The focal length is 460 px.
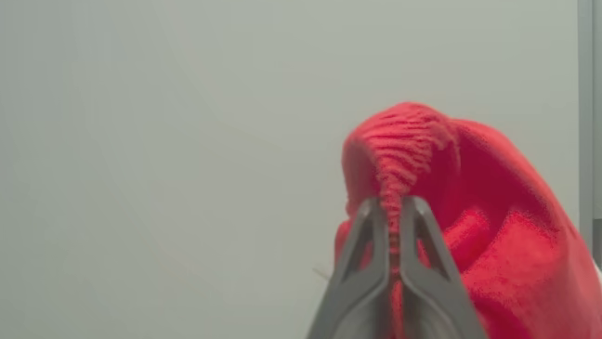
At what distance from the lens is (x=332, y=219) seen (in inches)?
23.55

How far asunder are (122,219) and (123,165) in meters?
0.062

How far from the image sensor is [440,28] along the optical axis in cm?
57.5

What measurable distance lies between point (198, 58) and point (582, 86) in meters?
0.529

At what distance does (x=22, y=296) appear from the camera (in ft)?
1.857

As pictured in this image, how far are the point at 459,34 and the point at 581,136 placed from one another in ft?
0.832

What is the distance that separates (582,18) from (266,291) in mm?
582

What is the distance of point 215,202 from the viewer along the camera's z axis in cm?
57.6

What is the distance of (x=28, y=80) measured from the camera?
53.4 centimetres

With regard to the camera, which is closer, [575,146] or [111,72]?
[111,72]

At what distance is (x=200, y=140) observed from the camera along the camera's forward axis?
1.851ft

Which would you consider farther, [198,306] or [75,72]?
[198,306]

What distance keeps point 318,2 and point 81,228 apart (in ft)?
1.213

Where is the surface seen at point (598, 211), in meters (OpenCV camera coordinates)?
(0.470, 0.067, 0.651)

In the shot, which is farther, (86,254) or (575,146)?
(575,146)

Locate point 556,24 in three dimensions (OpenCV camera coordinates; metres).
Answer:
(0.358, -0.208, 0.592)

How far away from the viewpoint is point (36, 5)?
0.523 m

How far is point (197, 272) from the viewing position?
1.925 ft

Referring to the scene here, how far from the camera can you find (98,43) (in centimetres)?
53.5

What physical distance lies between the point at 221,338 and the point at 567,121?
0.567 metres

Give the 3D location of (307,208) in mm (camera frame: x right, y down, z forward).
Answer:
(9, 50, 592)
